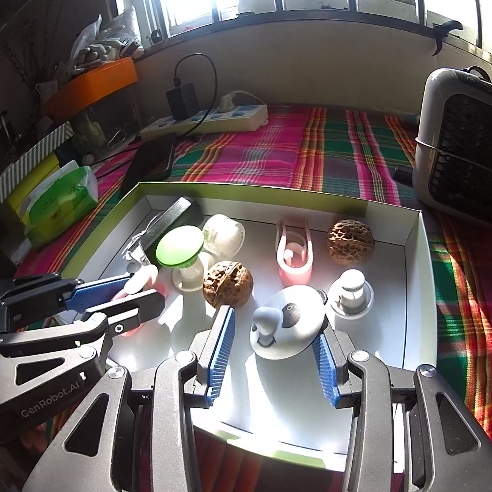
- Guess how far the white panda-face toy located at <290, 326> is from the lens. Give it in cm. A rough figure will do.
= 9
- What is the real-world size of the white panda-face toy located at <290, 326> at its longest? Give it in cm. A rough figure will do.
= 4
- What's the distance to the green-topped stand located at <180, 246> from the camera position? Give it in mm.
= 138
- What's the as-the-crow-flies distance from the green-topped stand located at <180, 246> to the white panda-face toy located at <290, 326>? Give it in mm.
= 85
